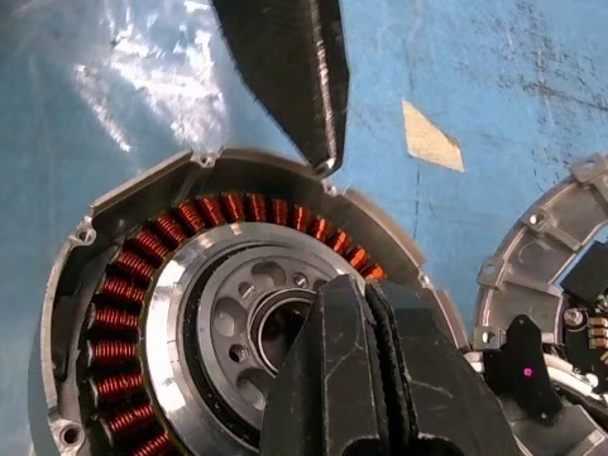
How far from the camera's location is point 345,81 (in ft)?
0.316

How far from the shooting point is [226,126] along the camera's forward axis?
0.543 feet

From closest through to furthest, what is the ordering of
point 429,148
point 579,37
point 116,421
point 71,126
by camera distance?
point 116,421 < point 71,126 < point 429,148 < point 579,37

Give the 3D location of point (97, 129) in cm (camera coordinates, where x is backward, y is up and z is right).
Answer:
(-14.8, 2.9, -6.2)

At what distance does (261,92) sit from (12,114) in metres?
0.082

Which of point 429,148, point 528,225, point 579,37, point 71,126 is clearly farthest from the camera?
point 579,37

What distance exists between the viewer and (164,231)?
0.110 meters

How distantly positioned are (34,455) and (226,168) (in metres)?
0.078

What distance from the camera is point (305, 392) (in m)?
0.065

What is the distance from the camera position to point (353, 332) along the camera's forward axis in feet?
0.241

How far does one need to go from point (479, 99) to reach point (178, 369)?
181mm

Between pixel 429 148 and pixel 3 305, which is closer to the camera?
pixel 3 305

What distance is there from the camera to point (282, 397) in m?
0.066

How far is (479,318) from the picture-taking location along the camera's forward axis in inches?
4.47

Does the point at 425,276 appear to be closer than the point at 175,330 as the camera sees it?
No

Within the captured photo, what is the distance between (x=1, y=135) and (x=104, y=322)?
7.5 centimetres

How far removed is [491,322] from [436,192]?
8.0 centimetres

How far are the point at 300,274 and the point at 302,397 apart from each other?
47 mm

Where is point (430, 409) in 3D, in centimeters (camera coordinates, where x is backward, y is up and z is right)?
(-6.0, -2.2, 1.6)

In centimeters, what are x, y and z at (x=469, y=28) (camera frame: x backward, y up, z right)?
(-24.5, 9.8, 8.2)

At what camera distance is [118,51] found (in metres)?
0.165

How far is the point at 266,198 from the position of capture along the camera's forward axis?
12.6 cm

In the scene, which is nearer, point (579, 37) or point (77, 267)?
point (77, 267)
